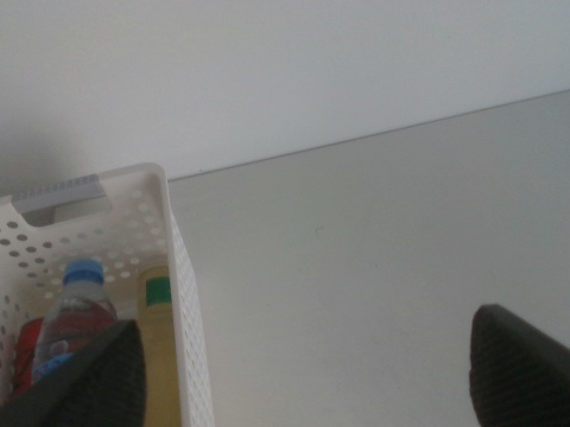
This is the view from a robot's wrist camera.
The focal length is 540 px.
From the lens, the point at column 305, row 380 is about 0.471 metres away.
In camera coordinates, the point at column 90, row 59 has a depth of 0.503 metres.
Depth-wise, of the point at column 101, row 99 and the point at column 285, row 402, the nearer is the point at column 285, row 402.
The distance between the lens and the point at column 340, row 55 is 0.539 metres.
